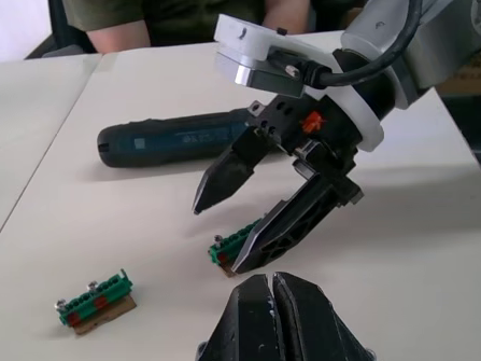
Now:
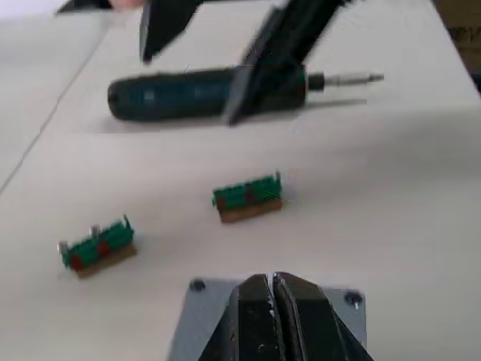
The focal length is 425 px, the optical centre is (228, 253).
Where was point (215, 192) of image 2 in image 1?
[216, 243]
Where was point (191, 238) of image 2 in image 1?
[190, 289]
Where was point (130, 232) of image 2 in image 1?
[128, 285]
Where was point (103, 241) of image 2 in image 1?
[101, 297]
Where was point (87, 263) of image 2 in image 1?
[85, 320]
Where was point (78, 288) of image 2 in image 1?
[75, 346]
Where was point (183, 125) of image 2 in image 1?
[174, 170]
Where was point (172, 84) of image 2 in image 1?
[163, 131]
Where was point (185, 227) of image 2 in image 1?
[184, 278]
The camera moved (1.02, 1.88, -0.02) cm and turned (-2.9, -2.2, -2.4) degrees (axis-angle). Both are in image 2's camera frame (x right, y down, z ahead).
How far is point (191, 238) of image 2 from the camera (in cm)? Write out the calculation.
In image 1: (190, 289)
Lens distortion: small
Without the rotation = (190, 289) rotated by (2.9, 2.2, 2.4) degrees = (205, 266)
Parallax in y = 266 - 238 = 28 px
Pixels from centre = 266 - 253 = 13 px
Depth = (focal length * move down - pixels from centre * move ahead) / parallax = (425 * 1.88 - 13 * (-0.02)) / 28 = (799 - (-0.26)) / 28 = 799.26 / 28 = 28.5 cm
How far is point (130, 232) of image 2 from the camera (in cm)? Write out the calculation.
In image 1: (128, 285)
Lens distortion: small
Without the rotation = (128, 285) rotated by (2.9, 2.2, 2.4) degrees = (144, 259)
Parallax in y = 259 - 232 = 27 px
Pixels from centre = 259 - 253 = 6 px
Depth = (focal length * move down - pixels from centre * move ahead) / parallax = (425 * 1.88 - 6 * (-0.02)) / 27 = (799 - (-0.12)) / 27 = 799.12 / 27 = 29.6 cm
